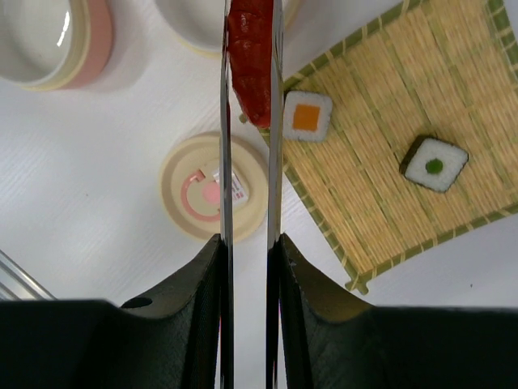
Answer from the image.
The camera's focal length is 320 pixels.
The red sausage is fixed in place; which horizontal direction should the sushi roll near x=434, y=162 be shifted to reach it?
A. right B. left
B
Relative to where the red sausage is, is the lid closer to the lens or farther from it?
A. closer B. farther
B
In the wrist camera image, does the sushi roll need to be moved right or left to be at the lid?
A. right B. left
B
